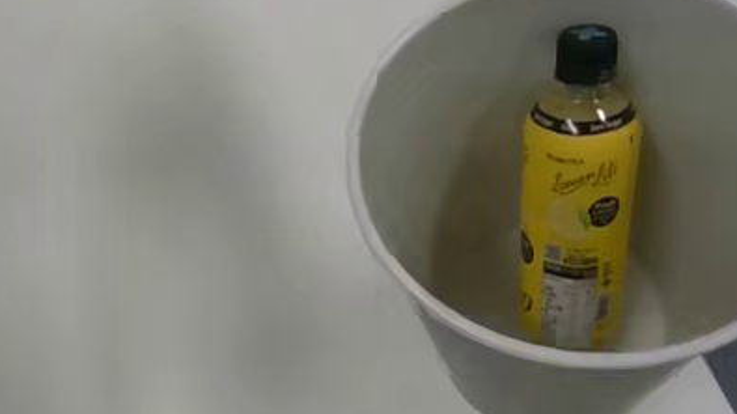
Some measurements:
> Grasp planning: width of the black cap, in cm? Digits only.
3
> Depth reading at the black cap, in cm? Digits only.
38
